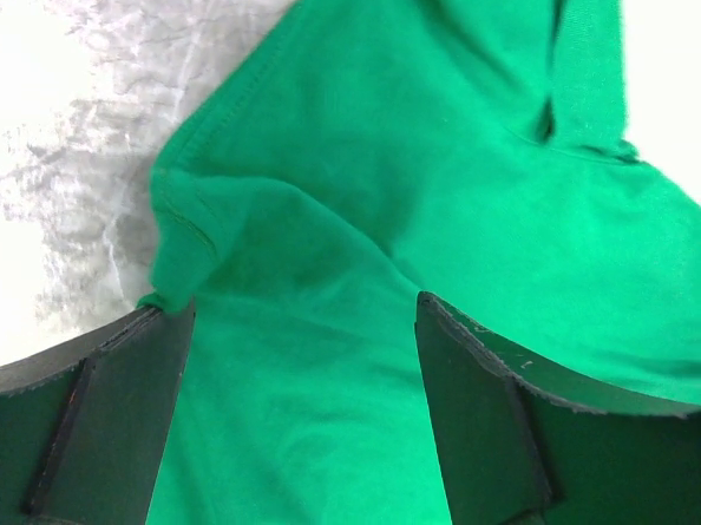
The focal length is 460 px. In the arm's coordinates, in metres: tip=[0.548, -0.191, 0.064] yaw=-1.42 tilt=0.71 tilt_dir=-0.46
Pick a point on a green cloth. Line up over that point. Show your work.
Green cloth: at (415, 136)
Spot straight below the gripper: (267, 264)
Error right in the picture: about 0.065 m
Error up in the picture: about 0.047 m
Picture right, in the arm's axes = (cos(yaw), sin(yaw)) = (cos(-1.42), sin(-1.42)) = (0.150, -0.989)
Picture up, in the arm's axes = (-sin(yaw), cos(yaw)) = (0.989, 0.150)
Move = error right * picture right + error up * picture up = 0.065 * (0.150, -0.989) + 0.047 * (0.989, 0.150) = (0.056, -0.057) m
Goal = tip + move = (0.548, -0.191) + (0.056, -0.057) = (0.604, -0.248) m
Distance to move = sqrt(0.056^2 + (-0.057)^2) = 0.080 m
Lined up before moving (within 0.02 m)? 0.080 >= 0.02, so no
